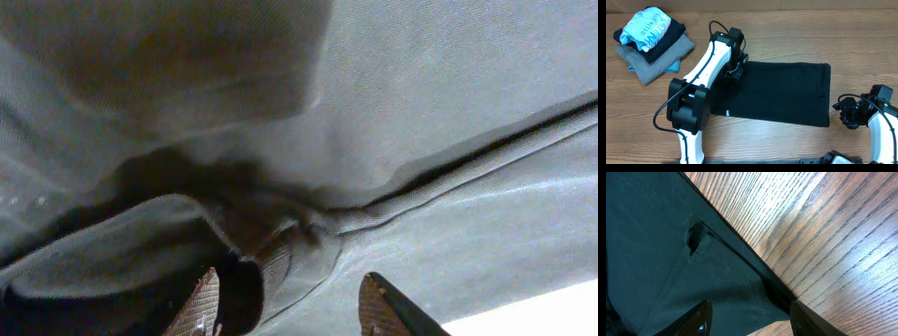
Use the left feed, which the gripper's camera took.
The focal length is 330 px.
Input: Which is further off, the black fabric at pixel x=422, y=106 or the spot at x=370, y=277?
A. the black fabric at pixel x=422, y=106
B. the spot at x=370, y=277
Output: A. the black fabric at pixel x=422, y=106
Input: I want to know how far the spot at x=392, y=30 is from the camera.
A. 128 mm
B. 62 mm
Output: A. 128 mm
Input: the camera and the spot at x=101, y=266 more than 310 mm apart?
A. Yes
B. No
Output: B. No
